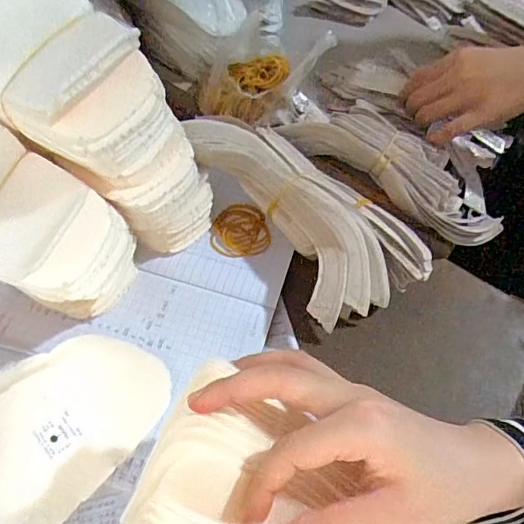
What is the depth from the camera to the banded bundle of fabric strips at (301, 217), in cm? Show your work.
Opposite edges: (220, 120), (364, 316)
Physical size parallel to the image plane ≈ 22.7 cm
Size in the image = √((364 - 220)² + (316 - 120)²) = 243 px
Focal length ≈ 460 px
Distance from the camera = focal length × physical size / size in the image = 460 × 22.7 / 243 = 43.0 cm
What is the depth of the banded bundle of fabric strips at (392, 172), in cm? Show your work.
Opposite edges: (303, 119), (496, 235)
Physical size parallel to the image plane ≈ 23.8 cm
Size in the image = √((496 - 303)² + (235 - 119)²) = 225 px
Distance from the camera = focal length × physical size / size in the image = 460 × 23.8 / 225 = 48.7 cm
